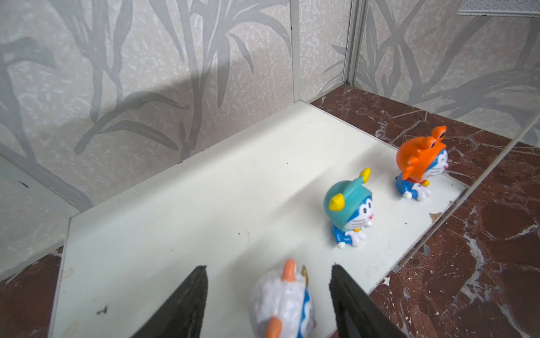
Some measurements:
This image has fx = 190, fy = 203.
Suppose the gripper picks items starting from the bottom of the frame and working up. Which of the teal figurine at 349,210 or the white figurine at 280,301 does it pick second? the teal figurine
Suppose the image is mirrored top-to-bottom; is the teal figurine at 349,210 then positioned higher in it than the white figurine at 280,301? no
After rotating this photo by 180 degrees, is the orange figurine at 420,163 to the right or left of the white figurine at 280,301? left
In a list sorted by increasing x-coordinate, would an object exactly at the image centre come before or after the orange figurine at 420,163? before
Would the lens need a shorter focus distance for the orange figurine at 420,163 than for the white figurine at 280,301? no
